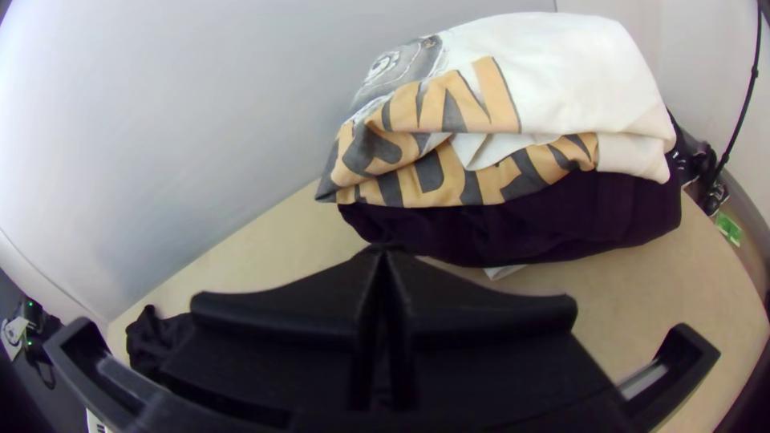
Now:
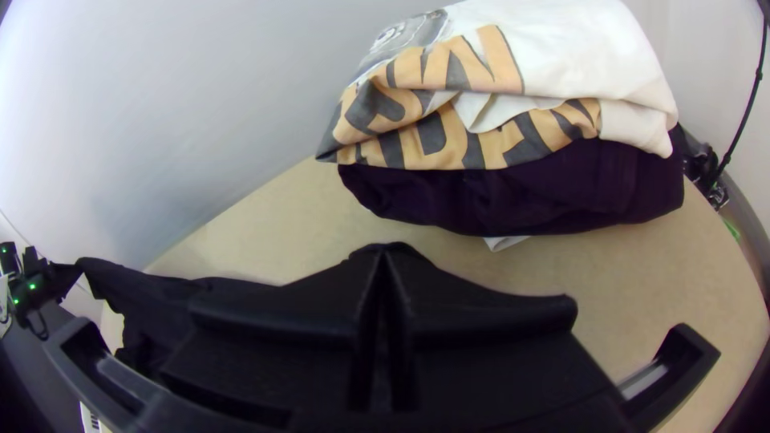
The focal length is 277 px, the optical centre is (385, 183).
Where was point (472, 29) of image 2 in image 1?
[468, 62]
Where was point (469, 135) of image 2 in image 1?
[467, 172]
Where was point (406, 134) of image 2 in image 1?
[404, 173]
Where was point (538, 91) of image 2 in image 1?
[535, 130]
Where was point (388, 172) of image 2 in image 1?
[388, 210]
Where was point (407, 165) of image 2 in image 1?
[405, 204]
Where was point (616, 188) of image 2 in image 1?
[612, 216]
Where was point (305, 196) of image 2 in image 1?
[306, 226]
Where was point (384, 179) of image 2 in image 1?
[384, 214]
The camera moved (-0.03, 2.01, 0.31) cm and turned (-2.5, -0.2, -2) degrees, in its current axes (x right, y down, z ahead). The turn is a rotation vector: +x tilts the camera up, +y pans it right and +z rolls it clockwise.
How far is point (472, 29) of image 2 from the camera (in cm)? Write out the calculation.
Same point in image 1: (468, 62)
Lens distortion: too large to triangulate
Estimated depth ≈ 17.1 cm
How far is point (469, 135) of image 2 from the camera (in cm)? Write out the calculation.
Same point in image 1: (467, 172)
Lens distortion: small
Without the rotation = (467, 172) rotated by (2.5, 0.2, 2) degrees = (469, 163)
Shift in y = 163 - 135 = 28 px
Pixels from centre = 163 - 183 = -20 px
Depth = (focal length × move down - pixels from centre × move ahead) / shift = (277 × 2.01 - (-20) × 0.31) / 28 = (556.77 - (-6.2)) / 28 = 562.97 / 28 = 20.1 cm
